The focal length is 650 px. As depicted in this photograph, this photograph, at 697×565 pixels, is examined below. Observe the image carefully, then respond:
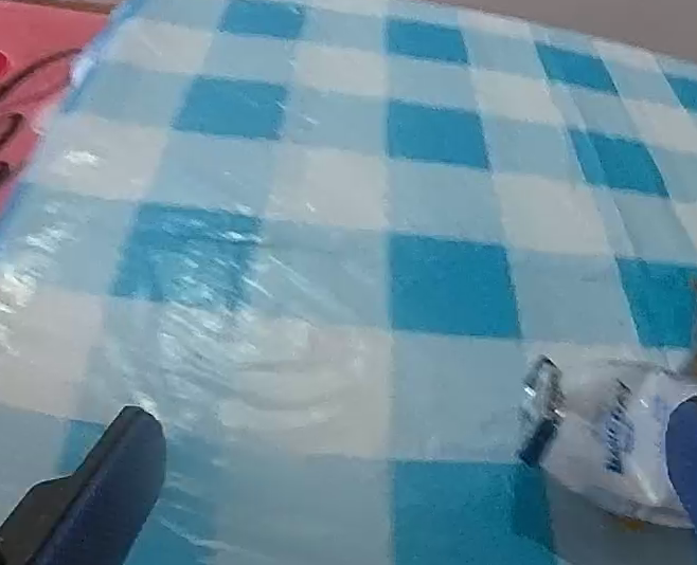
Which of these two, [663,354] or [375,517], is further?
[663,354]

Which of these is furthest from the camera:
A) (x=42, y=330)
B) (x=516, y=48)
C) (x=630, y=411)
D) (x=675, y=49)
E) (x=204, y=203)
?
(x=675, y=49)

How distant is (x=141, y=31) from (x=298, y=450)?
0.980 ft

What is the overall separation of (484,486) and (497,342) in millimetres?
67

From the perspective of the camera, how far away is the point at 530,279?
0.954ft

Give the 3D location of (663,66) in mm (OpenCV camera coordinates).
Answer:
(261, -179, 474)

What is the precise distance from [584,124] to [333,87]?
6.35 inches

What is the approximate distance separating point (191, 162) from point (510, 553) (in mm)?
228

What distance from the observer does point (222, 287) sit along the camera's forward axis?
265 millimetres

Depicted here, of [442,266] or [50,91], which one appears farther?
[50,91]

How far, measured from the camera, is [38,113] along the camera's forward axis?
0.489m

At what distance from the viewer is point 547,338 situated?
0.269m

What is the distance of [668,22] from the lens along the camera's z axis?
1.365 meters

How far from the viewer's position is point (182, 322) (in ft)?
0.822

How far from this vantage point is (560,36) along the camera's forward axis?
0.471 meters

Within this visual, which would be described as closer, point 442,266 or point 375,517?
point 375,517

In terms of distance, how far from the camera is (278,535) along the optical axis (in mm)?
200

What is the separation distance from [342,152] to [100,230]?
0.131 meters

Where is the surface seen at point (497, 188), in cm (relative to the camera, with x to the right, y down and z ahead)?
(7.8, -4.9, 33.1)

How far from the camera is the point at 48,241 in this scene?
0.265 meters

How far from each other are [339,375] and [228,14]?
0.949 ft

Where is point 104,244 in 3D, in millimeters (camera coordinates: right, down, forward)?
(-107, -15, 269)

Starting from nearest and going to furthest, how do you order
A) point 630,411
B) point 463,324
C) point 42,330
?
point 630,411
point 42,330
point 463,324
